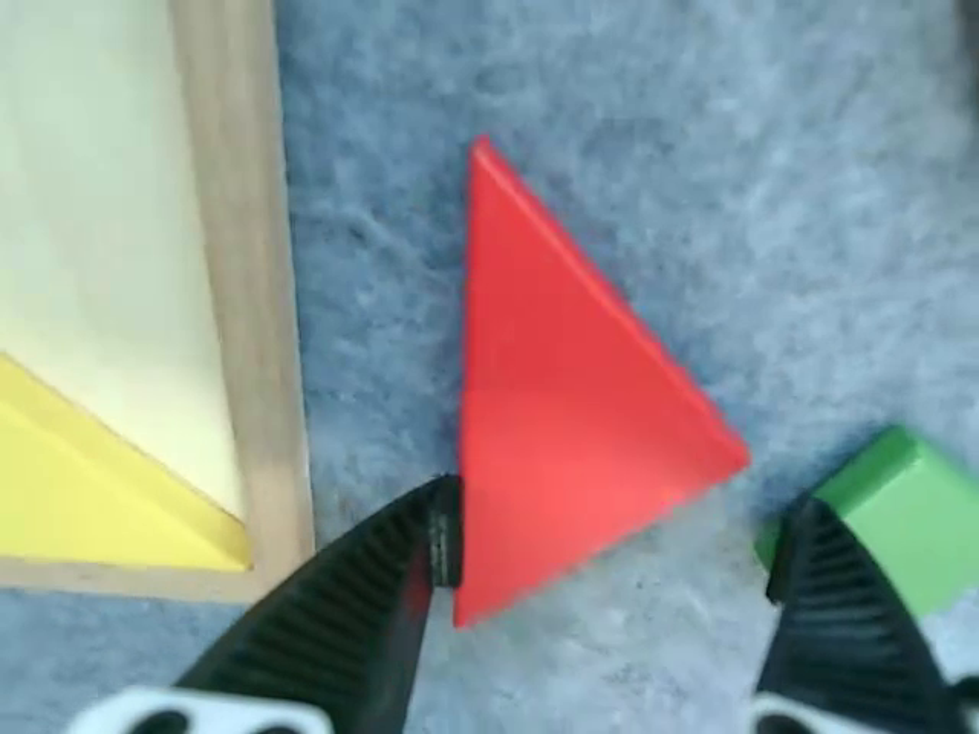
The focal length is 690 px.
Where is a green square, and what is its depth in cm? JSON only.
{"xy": [906, 500], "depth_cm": 11.7}
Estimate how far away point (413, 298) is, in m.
0.109
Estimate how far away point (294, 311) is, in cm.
10.6
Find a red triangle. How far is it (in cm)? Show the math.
Location: (589, 431)
Edge pixels: (466, 382), (698, 390)
Size in pixels = √((698 - 466)² + (390 - 382)²) = 232 px
Actual size ≈ 3.5 cm
Distance = focal length × actual size / size in pixels = 690 × 3.5 / 232 = 10.4 cm
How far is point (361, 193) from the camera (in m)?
0.101
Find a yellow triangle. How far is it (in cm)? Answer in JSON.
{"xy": [83, 497], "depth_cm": 11.8}
